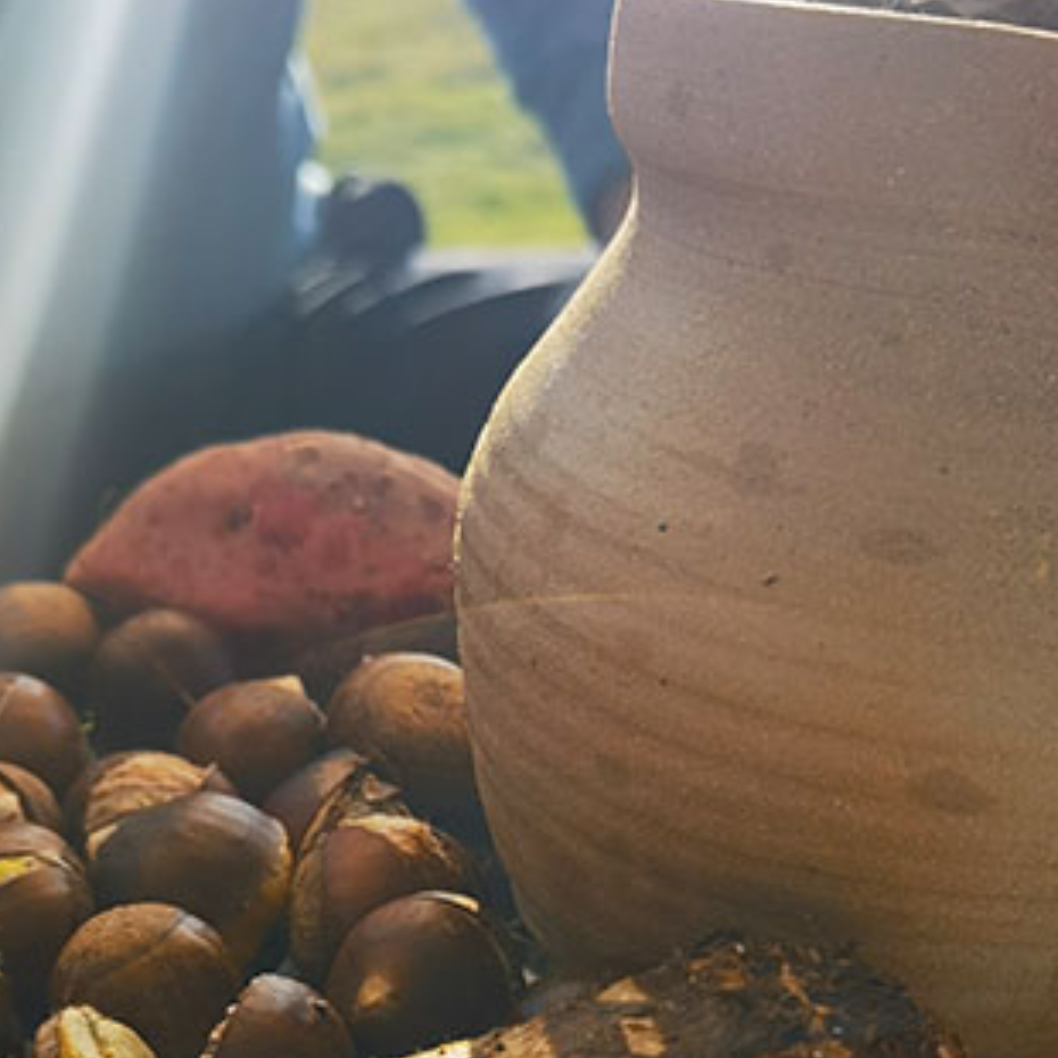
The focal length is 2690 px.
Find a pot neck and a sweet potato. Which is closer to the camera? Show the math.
Pot neck: at (1001, 107), depth ≈ 28.7 cm
Sweet potato: at (281, 540), depth ≈ 46.5 cm
Depths: 28.7 < 46.5
Closer to the camera: pot neck
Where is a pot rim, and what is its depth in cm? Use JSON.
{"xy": [1056, 25], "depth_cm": 33.9}
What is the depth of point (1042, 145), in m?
0.288
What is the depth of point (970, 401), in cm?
29.4
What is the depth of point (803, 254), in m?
0.299
